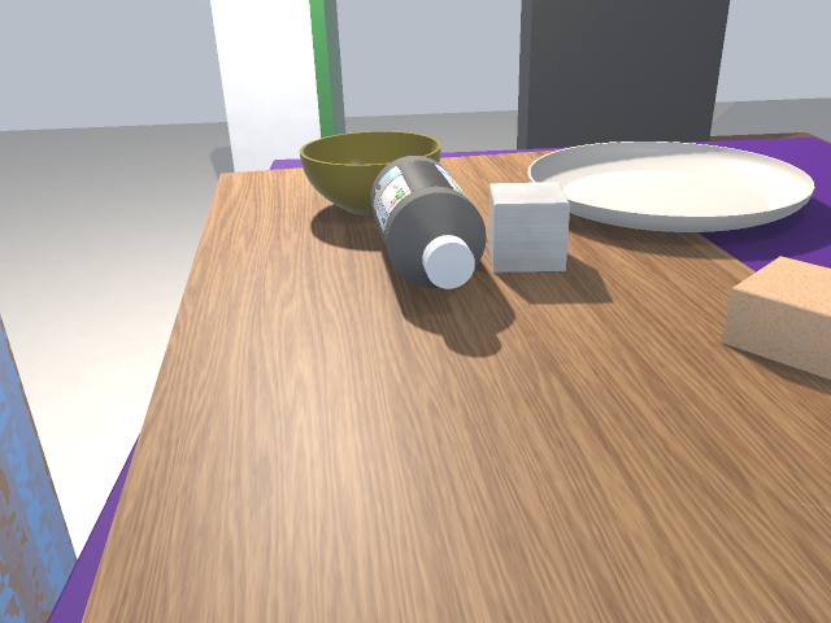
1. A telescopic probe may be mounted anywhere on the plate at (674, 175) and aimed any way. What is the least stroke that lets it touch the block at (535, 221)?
about 0.036 m
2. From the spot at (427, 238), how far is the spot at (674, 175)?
about 0.360 m
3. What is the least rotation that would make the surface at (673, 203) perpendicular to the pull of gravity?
about 0°
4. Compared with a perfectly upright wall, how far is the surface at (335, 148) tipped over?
about 10°
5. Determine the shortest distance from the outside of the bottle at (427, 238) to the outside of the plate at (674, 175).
about 0.083 m
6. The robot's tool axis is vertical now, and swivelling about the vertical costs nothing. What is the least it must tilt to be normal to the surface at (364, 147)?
about 77°
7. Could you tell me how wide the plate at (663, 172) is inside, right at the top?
about 0.230 m
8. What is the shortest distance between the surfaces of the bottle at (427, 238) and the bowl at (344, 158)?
about 0.028 m
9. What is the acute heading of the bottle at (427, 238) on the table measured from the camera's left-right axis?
about 81°
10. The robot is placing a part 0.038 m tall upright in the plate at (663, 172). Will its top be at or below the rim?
no
